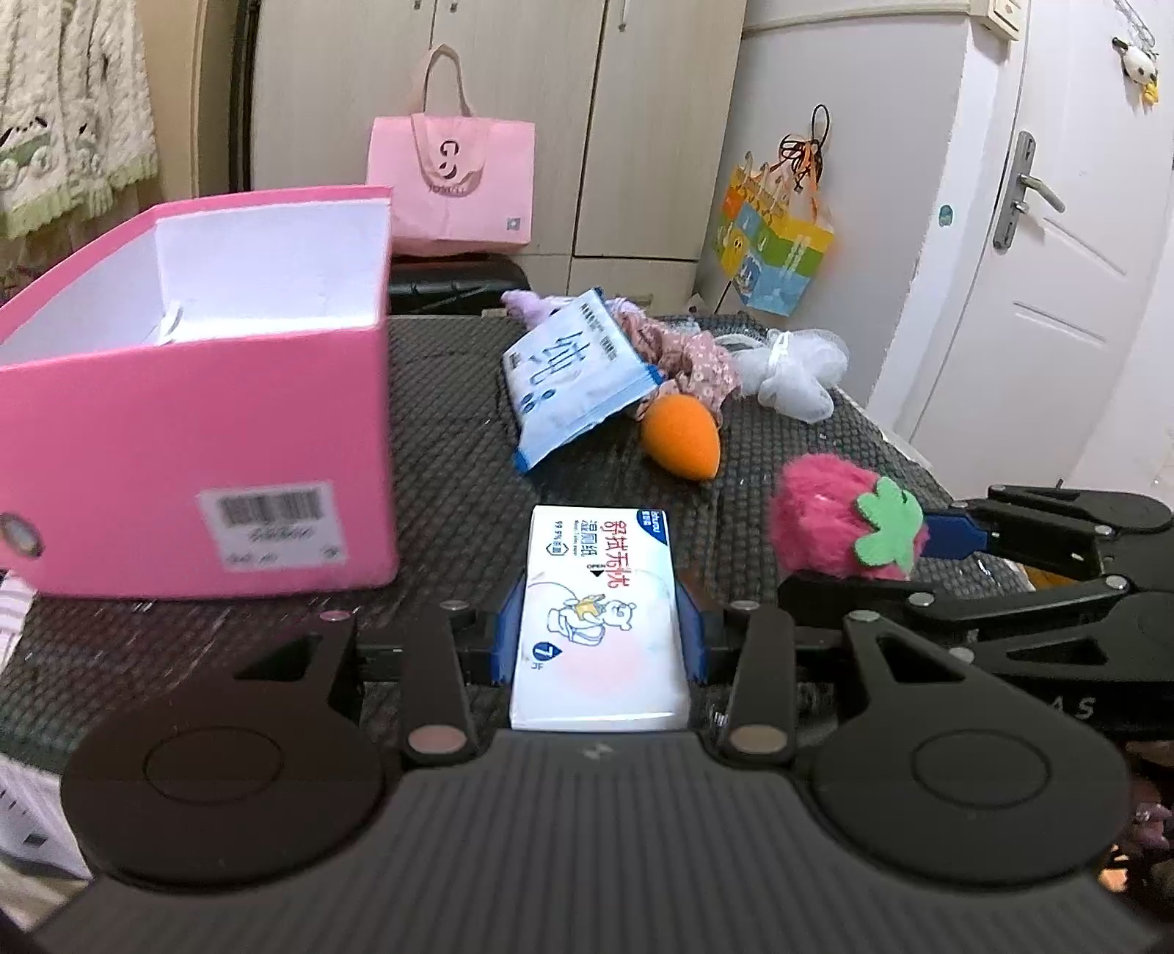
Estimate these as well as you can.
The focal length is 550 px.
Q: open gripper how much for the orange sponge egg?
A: 4.1 cm
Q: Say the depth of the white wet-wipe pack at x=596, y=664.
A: 12.0 cm
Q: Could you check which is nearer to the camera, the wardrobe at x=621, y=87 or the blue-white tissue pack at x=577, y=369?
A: The blue-white tissue pack
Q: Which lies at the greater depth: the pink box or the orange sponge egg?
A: The orange sponge egg
